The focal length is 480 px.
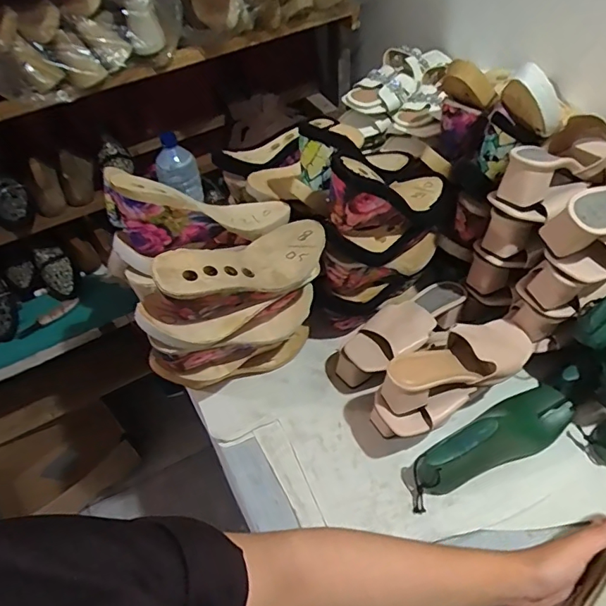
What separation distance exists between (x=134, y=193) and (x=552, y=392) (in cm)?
62.5

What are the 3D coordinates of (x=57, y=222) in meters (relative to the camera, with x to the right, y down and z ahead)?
(-0.505, -0.166, 0.983)

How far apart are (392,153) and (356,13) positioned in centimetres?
44.2

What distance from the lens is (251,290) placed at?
56.5 centimetres

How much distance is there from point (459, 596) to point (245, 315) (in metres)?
0.374

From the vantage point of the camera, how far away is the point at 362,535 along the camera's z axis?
0.420 metres

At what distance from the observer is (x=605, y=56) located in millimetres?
701

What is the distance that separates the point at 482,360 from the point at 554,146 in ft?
1.110

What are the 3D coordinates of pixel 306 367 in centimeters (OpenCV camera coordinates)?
(0.5, 10.7, 79.6)

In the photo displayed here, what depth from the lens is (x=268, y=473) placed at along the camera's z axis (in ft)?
2.174

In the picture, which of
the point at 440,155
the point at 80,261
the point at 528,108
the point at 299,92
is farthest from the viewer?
the point at 299,92

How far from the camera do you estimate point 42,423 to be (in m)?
1.324

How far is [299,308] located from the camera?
2.315 ft

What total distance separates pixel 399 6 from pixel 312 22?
213mm

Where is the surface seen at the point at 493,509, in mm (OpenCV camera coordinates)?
(251, 271, 629)

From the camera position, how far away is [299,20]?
978 millimetres

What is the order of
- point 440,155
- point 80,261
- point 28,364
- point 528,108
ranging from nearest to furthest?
point 528,108
point 440,155
point 28,364
point 80,261

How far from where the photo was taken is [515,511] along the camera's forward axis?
625 millimetres

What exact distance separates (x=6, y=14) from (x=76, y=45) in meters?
0.103

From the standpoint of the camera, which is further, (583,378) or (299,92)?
(299,92)

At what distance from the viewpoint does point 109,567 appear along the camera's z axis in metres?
0.236

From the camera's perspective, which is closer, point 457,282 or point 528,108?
point 528,108

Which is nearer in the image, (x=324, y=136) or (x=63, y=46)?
(x=324, y=136)
